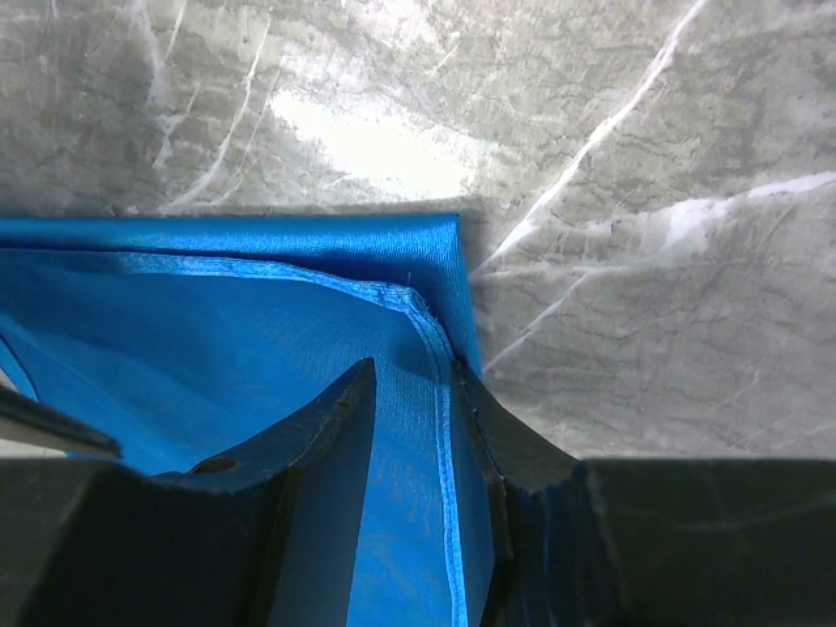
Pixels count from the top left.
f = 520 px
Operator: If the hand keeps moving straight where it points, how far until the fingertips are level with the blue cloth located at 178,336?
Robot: 3.1 centimeters
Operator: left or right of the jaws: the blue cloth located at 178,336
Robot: left
